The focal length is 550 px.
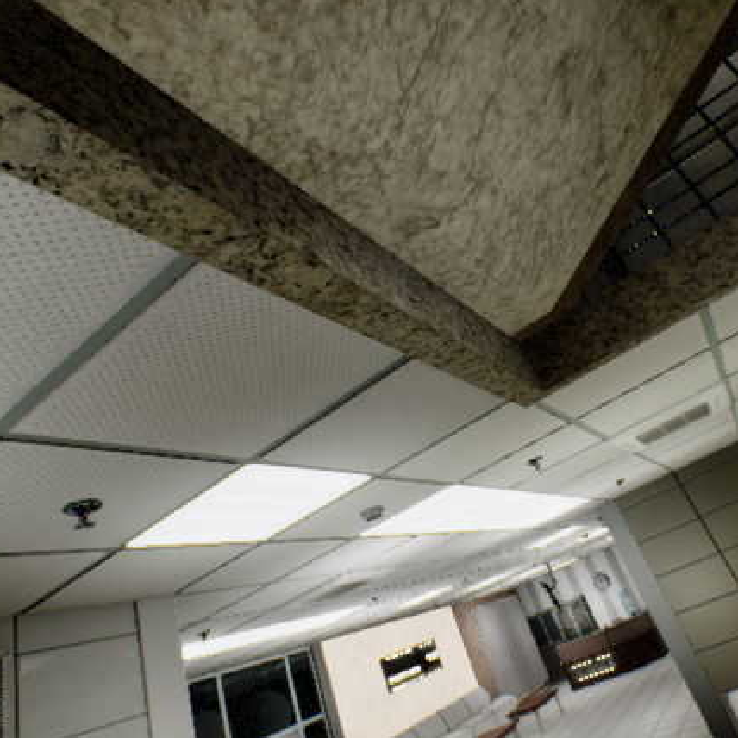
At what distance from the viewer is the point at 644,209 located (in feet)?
9.43

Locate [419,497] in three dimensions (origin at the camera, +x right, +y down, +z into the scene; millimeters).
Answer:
(400, 958, 4105)

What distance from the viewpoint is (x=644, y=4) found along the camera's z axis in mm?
2000

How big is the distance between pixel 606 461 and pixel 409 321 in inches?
169

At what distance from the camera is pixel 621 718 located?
1024cm

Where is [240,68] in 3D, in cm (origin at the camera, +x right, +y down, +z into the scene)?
(-28, -66, 125)

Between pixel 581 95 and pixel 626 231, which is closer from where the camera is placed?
pixel 581 95

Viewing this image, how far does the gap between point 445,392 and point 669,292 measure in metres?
1.15

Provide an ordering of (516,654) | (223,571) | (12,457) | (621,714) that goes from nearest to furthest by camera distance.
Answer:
(12,457) < (223,571) < (621,714) < (516,654)

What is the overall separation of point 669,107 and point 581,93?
0.83 m

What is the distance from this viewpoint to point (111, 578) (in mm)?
3389

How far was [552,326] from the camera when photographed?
277cm

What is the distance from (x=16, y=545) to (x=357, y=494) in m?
1.74

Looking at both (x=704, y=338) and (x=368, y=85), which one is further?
(x=704, y=338)

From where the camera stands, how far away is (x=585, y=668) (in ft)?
50.0

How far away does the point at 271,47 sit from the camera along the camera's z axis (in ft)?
4.02

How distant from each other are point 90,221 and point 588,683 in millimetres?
18010

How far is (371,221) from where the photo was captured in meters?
1.77

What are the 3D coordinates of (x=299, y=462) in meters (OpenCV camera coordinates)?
(-0.33, 0.46, 2.76)

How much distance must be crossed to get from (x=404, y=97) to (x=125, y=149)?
0.80 meters

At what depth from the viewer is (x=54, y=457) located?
2.01 meters

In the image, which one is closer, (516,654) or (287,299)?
(287,299)

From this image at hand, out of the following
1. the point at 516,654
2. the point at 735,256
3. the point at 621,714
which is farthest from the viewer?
the point at 516,654
